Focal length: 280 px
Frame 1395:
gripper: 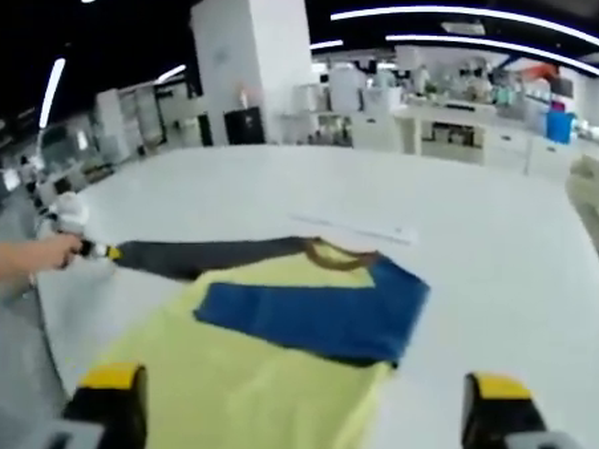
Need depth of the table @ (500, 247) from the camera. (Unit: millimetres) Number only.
438
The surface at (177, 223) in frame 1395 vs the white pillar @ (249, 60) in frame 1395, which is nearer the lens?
surface at (177, 223) in frame 1395
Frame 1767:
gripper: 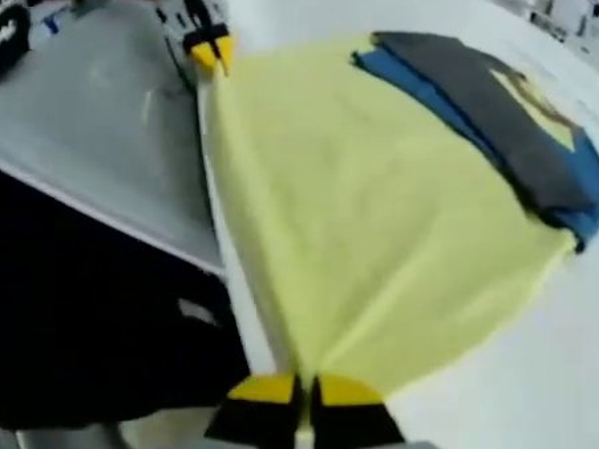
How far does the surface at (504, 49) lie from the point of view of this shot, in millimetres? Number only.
329
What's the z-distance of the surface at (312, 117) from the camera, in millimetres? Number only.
198
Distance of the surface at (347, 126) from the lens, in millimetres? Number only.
188
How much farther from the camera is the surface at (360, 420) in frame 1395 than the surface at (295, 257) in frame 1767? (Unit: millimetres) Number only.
85
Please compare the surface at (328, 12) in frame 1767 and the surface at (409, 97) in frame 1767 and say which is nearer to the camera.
surface at (409, 97) in frame 1767
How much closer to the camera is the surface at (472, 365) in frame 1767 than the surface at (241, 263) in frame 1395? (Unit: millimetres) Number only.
386
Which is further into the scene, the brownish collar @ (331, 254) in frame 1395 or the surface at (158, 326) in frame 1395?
brownish collar @ (331, 254) in frame 1395
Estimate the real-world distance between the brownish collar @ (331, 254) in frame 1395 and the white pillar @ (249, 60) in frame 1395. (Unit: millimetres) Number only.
2703
